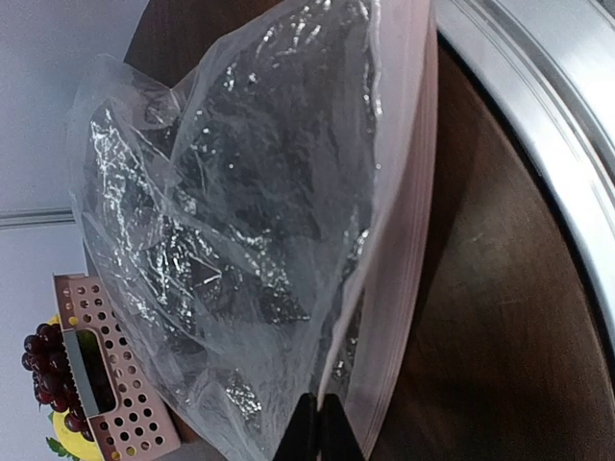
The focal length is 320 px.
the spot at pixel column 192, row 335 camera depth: 15.7 centimetres
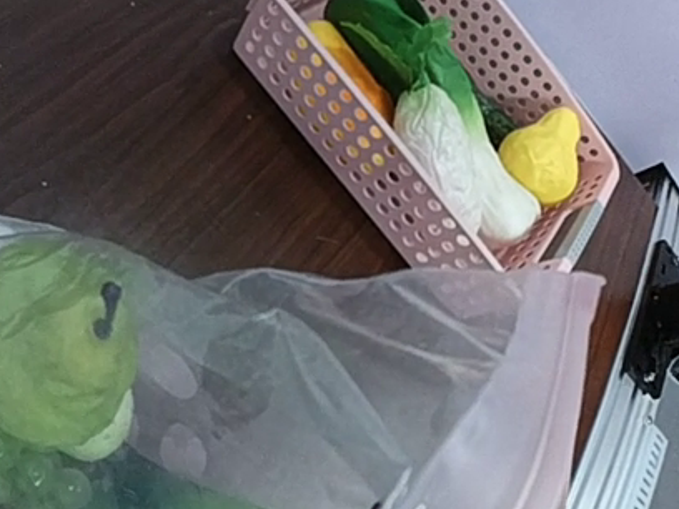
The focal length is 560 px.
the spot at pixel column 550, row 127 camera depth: 43.3 centimetres
